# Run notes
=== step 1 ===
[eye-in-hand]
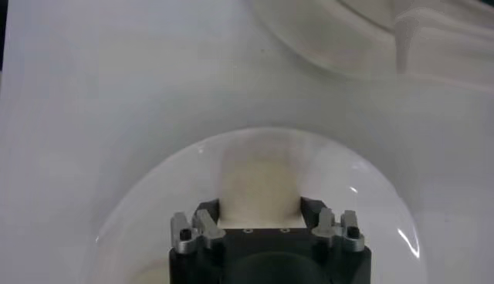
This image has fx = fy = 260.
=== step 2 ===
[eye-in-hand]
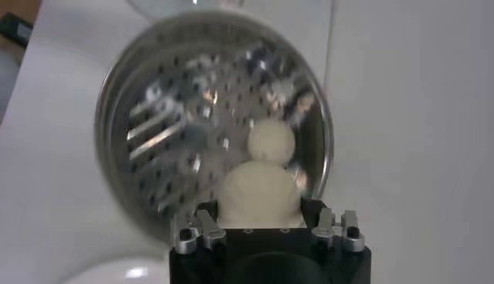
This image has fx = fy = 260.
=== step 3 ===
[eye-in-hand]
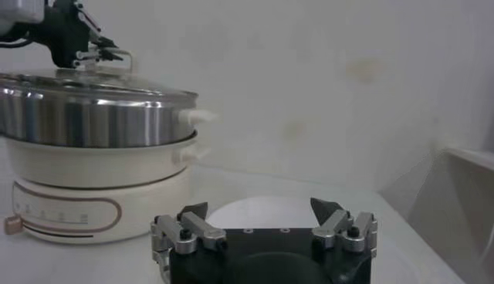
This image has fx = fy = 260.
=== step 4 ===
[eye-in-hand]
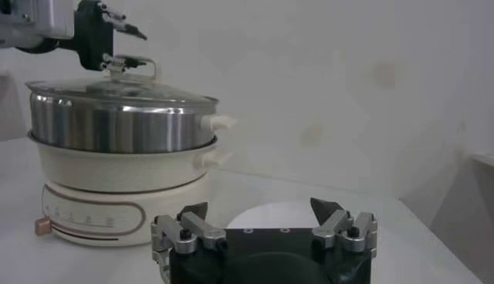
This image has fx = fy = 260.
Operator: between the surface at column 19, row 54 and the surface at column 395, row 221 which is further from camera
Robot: surface at column 19, row 54
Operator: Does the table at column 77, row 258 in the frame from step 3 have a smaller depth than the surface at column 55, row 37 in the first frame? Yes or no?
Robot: no
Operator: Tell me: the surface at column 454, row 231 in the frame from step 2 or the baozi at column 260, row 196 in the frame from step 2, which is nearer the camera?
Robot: baozi at column 260, row 196 in the frame from step 2
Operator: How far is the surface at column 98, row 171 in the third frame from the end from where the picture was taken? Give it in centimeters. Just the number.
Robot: 43.3
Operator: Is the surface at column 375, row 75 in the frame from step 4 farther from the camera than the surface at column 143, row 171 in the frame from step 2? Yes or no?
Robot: yes
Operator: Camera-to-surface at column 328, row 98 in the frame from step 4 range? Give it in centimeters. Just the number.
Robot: 66.9
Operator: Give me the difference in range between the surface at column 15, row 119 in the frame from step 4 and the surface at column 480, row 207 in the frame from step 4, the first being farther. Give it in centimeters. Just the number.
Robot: 19.1
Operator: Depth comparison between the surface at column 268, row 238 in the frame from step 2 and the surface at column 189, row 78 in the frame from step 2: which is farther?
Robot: surface at column 189, row 78 in the frame from step 2
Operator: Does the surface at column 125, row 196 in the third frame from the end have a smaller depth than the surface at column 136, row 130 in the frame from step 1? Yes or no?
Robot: no
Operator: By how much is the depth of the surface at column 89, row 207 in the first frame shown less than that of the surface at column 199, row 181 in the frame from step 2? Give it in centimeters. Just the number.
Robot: 13.2
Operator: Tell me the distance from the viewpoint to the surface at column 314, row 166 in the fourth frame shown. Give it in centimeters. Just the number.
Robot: 70.9
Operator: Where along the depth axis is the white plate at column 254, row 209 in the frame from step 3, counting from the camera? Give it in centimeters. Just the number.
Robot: 49.1
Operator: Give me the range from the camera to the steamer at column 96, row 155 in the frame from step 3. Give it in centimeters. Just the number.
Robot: 33.1
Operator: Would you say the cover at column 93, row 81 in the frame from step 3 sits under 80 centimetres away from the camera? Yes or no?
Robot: yes
